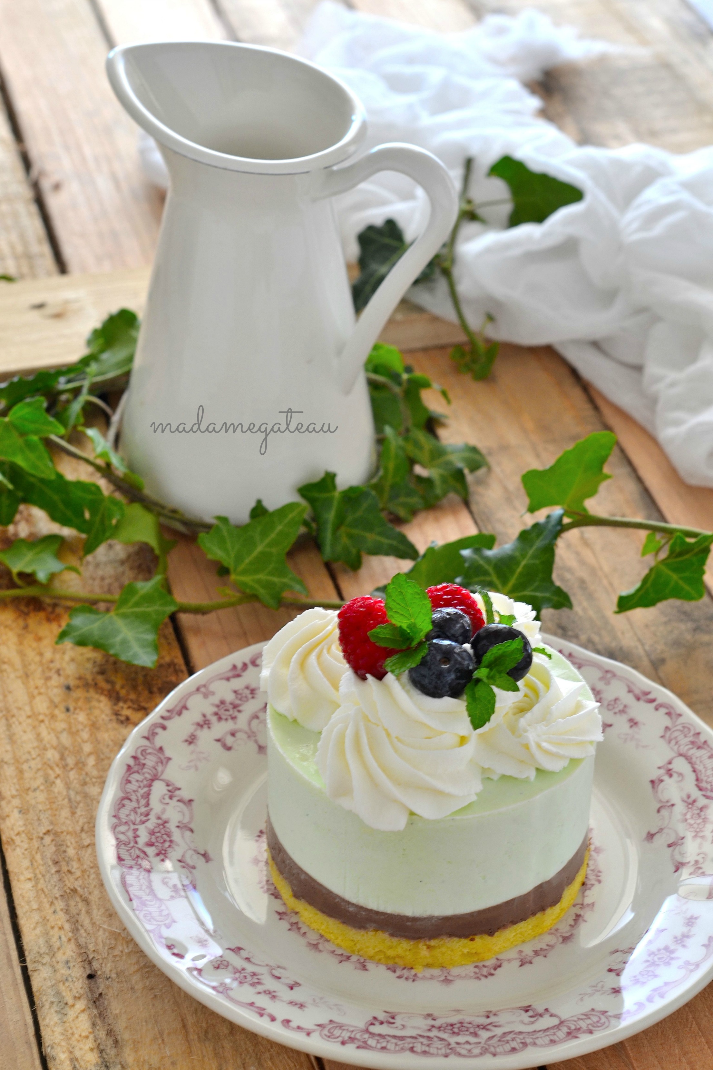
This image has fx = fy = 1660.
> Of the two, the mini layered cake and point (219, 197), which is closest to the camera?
That's the mini layered cake.
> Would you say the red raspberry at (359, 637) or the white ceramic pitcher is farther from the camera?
The white ceramic pitcher is the more distant one.
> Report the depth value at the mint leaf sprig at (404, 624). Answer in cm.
Around 39.6 cm.
